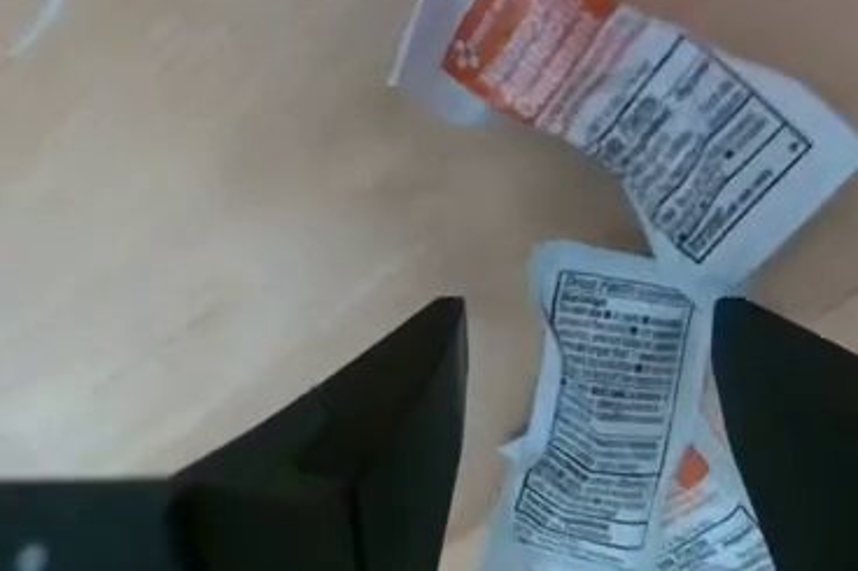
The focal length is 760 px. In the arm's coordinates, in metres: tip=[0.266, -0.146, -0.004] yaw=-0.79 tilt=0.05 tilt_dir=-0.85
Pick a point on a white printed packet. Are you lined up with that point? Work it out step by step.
White printed packet: pixel (565, 388)
Going straight down, the gripper lands at: (594, 319)
Error right in the picture ≈ -0.004 m
Error up in the picture ≈ -0.013 m
Picture right, in the arm's axes = (cos(yaw), sin(yaw)) = (cos(-0.79), sin(-0.79)) = (0.704, -0.710)
Picture up, in the arm's axes = (-sin(yaw), cos(yaw)) = (0.710, 0.704)
Move = error right · picture right + error up · picture up = -0.004 · (0.704, -0.710) + (-0.013) · (0.710, 0.704) = (-0.012, -0.006) m
Goal = tip + move = (0.266, -0.146) + (-0.012, -0.006) = (0.254, -0.152) m
Length of the move = √((-0.012)² + (-0.006)²) = 0.013 m
Lined up (within 0.02 m)? 0.013 < 0.02, so yes
